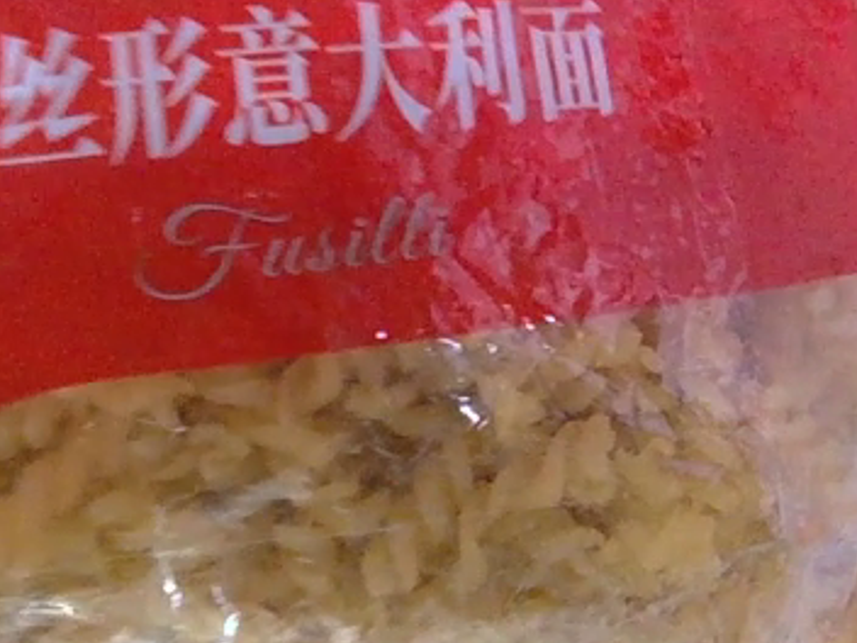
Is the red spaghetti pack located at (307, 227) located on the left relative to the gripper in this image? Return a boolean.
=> True
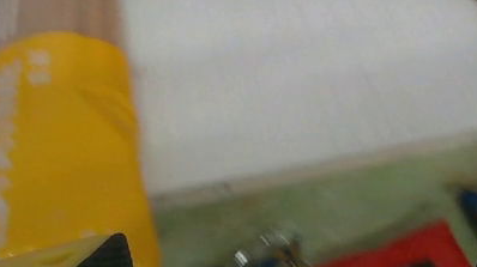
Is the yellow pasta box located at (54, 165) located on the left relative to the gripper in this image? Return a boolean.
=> True
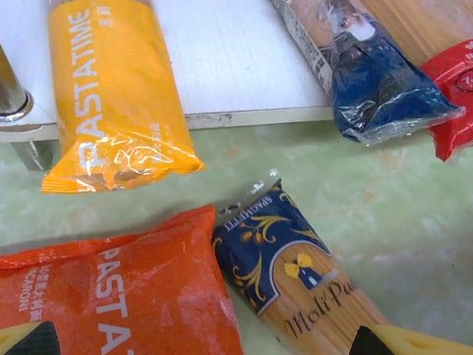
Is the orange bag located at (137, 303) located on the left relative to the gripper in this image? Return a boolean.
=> True
